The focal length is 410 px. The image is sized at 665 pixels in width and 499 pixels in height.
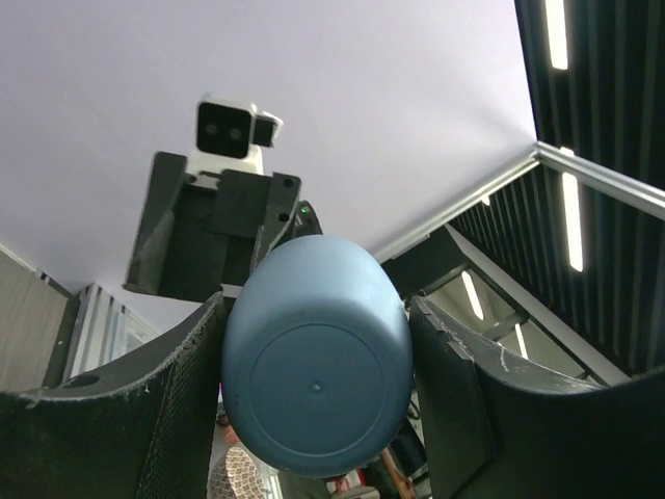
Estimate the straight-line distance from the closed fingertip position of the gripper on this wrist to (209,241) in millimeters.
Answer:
169

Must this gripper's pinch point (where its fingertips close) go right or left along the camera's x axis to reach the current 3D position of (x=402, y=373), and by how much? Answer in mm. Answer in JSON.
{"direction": "right", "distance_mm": 22}

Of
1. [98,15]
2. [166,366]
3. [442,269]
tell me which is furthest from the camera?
[442,269]

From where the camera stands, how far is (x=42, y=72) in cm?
54.9

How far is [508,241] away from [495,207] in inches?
14.20

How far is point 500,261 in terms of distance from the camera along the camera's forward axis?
163.64 inches

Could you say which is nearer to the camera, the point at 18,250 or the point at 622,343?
the point at 18,250

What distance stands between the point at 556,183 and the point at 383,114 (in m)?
2.669

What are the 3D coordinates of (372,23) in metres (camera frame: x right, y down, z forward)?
(0.064, -0.374, 0.665)

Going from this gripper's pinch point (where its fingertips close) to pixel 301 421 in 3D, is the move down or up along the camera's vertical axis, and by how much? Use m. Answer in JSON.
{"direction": "down", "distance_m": 0.027}

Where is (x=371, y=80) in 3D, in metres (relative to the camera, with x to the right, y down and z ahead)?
(0.067, -0.302, 0.717)

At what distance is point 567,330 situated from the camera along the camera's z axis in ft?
11.622

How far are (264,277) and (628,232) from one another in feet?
10.095

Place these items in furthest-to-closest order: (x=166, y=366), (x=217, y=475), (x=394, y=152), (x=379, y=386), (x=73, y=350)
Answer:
1. (x=394, y=152)
2. (x=217, y=475)
3. (x=73, y=350)
4. (x=379, y=386)
5. (x=166, y=366)

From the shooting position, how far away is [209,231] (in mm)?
295

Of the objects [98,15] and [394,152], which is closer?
[98,15]

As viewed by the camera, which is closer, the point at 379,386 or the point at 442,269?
the point at 379,386

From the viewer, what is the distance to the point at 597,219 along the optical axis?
8.987 ft

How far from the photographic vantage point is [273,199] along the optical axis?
288 mm

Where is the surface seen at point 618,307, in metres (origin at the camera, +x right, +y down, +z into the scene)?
(2.081, 0.405, 2.944)

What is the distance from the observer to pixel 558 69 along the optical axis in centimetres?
237.2

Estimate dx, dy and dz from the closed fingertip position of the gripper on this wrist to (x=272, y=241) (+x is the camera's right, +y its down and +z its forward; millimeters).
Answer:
(-35, -24, 106)

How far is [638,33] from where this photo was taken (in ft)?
6.266

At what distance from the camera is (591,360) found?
10.909 feet

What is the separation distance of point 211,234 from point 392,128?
1.877ft

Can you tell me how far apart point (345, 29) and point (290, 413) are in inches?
26.79
